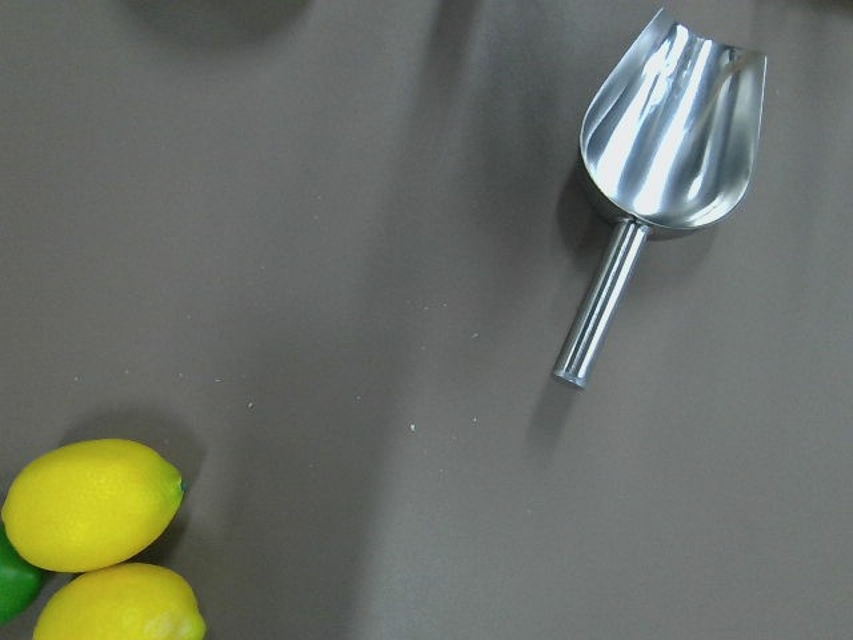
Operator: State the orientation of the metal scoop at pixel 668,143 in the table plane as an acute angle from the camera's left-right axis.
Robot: approximately 63°
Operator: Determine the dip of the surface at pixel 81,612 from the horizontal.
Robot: approximately 34°
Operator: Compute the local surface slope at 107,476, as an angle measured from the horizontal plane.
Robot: approximately 33°
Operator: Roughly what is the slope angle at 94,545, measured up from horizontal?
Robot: approximately 32°
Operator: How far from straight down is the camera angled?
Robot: approximately 5°
